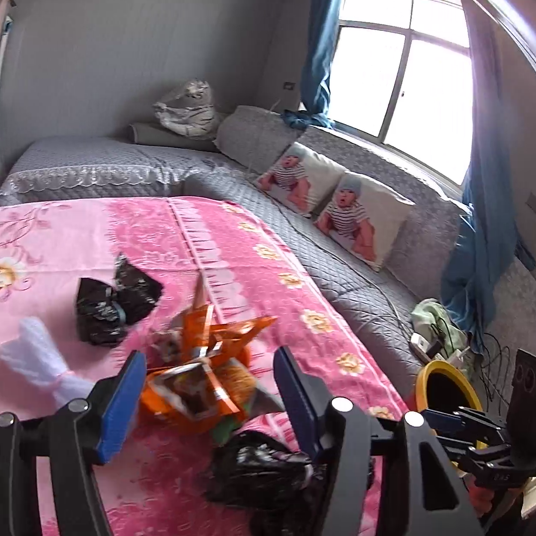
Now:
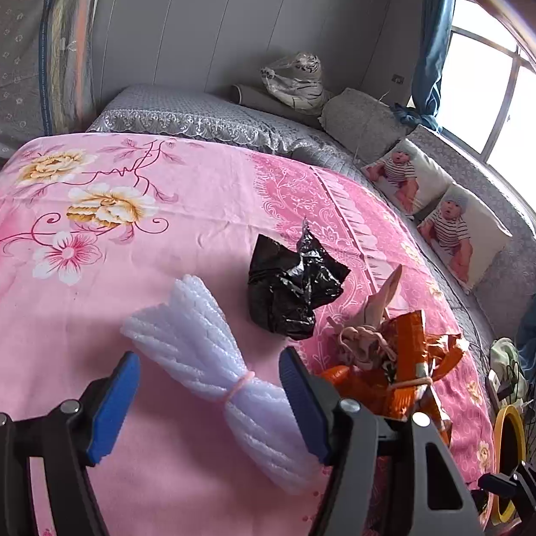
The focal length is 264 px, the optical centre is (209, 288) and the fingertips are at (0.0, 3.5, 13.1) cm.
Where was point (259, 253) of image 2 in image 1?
[81, 291]
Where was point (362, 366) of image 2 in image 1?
[165, 359]
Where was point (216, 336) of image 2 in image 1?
[40, 352]
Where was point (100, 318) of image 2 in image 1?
out of view
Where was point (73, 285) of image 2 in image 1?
out of view
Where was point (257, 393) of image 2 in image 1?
[69, 383]
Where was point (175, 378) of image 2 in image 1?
[27, 380]
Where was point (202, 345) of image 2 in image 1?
[34, 358]
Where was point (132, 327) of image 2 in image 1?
[2, 353]
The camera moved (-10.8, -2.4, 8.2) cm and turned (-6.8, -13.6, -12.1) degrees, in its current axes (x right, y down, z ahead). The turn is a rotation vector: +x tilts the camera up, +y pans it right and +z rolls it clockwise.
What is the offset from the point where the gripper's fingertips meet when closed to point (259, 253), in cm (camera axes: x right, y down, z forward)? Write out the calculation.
Match in image 1: (81, 291)
Lens distortion: too large to triangulate
Depth: about 20.2 cm
Right of the camera = (x - centre x) * depth / focal length = (259 - 209) * 20.2 / 264 = 3.8 cm
Down from the camera = (y - centre y) * depth / focal length = (253 - 288) * 20.2 / 264 = -2.7 cm
From the fingertips = (right, down, depth) - fingertips = (3.8, -2.7, 20.2) - (0.0, 3.5, 13.1) = (3.8, -6.2, 7.1) cm
Between the fingers? no
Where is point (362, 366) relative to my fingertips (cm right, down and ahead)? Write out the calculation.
Match in image 1: (165, 359)
Lens distortion: too large to triangulate
Depth: about 16.9 cm
Right of the camera: about 11.6 cm
Down from the camera: about 5.9 cm
From the fingertips = (right, down, depth) - fingertips = (11.6, 5.9, 16.9) - (0.0, 3.5, 13.1) = (11.6, 2.4, 3.8) cm
Between the fingers? no
